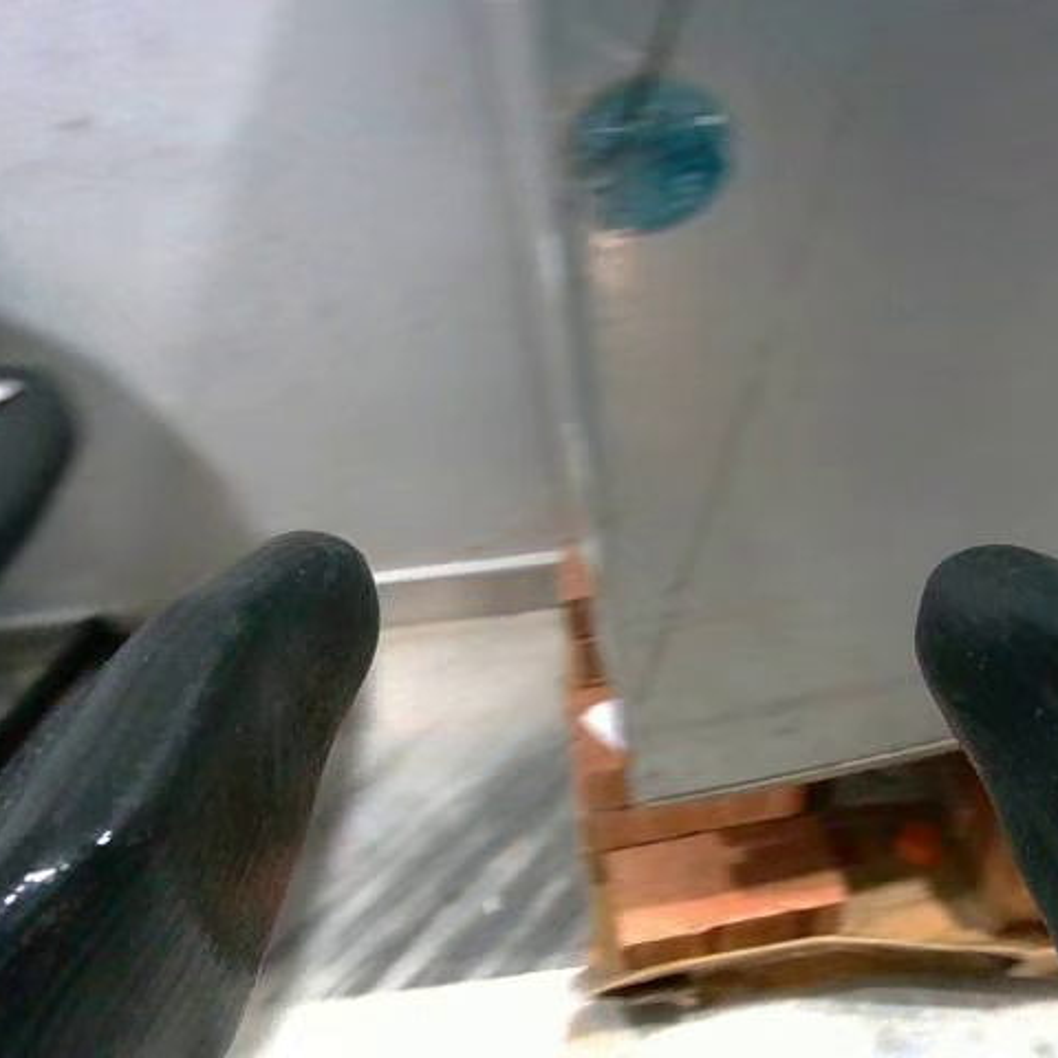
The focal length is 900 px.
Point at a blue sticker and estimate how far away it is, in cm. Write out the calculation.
Pixel: (649, 142)
Edge pixels: (575, 160), (729, 151)
Size in pixels = √((729 - 575)² + (160 - 151)²) = 154 px
True size ≈ 7.1 cm
Depth = focal length · true size / size in pixels = 900 · 7.1 / 154 = 41.5 cm
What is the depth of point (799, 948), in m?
0.779
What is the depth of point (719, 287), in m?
0.447
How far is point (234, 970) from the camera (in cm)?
7.0
